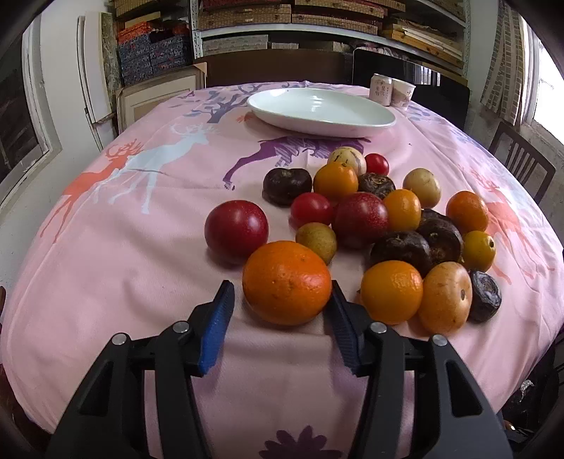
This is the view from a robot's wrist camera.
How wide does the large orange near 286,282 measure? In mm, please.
My estimate is 43 mm.

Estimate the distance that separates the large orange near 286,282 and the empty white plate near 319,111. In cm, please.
Looks like 37.0 cm.

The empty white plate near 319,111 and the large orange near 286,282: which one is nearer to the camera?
It's the large orange.

